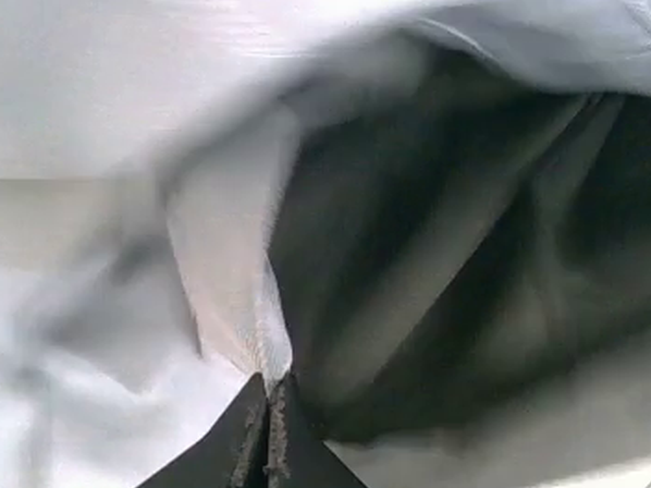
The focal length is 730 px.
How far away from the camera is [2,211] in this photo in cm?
28.7

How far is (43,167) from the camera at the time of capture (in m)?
0.287

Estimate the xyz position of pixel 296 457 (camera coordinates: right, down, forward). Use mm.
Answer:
(-4, 28, 94)

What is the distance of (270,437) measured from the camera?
10.5 centimetres

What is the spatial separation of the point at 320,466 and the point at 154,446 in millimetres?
248

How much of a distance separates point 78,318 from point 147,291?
0.031m

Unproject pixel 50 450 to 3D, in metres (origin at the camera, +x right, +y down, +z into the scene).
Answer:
(-0.117, 0.088, 0.299)

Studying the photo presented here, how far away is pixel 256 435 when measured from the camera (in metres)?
0.105

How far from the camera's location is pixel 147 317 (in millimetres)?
314

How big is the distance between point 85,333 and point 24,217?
5.4cm

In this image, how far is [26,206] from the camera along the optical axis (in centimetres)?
29.0

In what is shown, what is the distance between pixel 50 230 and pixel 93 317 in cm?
4.0

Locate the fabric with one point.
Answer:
(540, 220)

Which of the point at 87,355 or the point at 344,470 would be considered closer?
the point at 344,470

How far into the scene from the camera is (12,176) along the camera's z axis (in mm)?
284

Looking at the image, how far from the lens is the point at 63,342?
300 mm
